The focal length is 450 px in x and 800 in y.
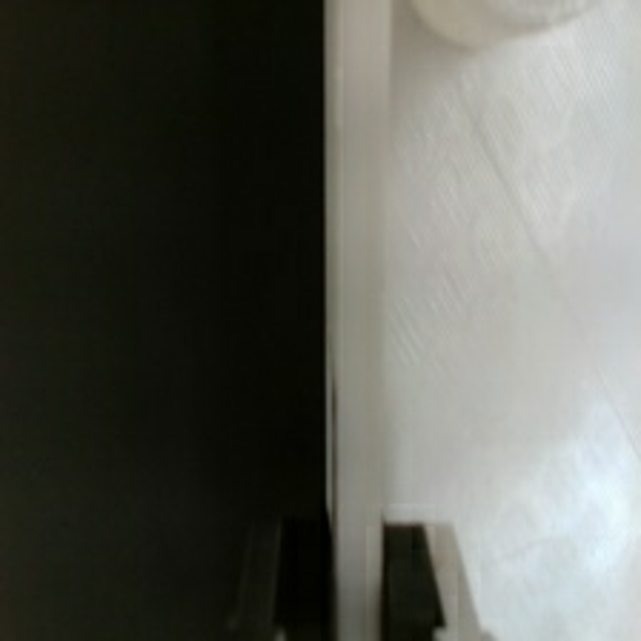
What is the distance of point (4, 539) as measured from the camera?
11.5 cm
